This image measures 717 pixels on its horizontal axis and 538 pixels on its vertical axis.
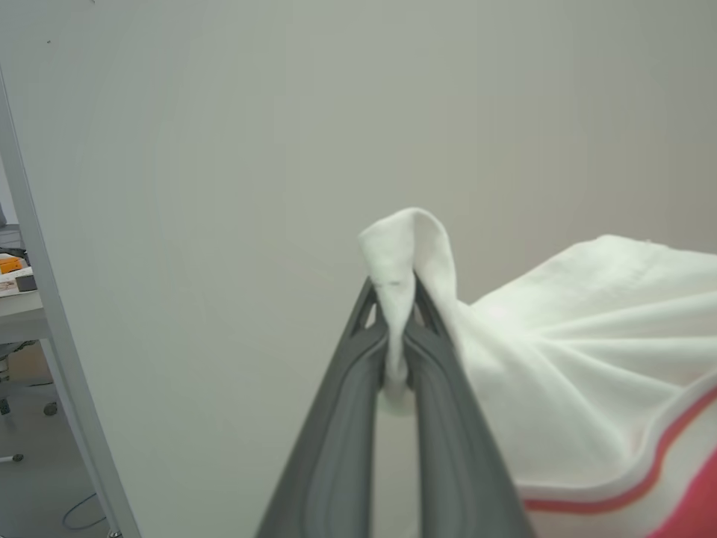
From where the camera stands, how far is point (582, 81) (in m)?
0.314

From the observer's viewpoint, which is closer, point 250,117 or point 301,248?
point 250,117

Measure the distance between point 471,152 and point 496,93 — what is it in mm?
55

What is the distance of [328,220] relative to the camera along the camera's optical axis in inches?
13.18

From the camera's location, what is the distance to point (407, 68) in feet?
0.985

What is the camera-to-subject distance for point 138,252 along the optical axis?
316mm

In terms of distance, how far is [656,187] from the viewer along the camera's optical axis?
35.1 cm

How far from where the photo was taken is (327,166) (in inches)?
12.34

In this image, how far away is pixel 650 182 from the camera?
346 mm

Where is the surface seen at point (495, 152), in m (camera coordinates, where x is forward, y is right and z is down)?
(0.322, 0.125, -0.108)

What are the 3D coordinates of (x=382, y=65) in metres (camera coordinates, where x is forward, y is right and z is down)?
(0.298, 0.019, -0.172)

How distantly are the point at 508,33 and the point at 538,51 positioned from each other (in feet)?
0.105

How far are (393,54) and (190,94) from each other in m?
0.169

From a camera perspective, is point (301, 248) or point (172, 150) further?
point (301, 248)

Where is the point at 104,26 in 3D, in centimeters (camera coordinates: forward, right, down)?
(27.6, -19.7, -18.8)

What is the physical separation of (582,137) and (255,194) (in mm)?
306

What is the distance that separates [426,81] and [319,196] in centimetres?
13.6

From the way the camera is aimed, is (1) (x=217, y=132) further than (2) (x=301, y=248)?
No

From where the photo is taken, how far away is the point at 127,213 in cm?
30.5

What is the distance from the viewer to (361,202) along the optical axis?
328mm

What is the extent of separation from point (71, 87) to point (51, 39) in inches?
1.56
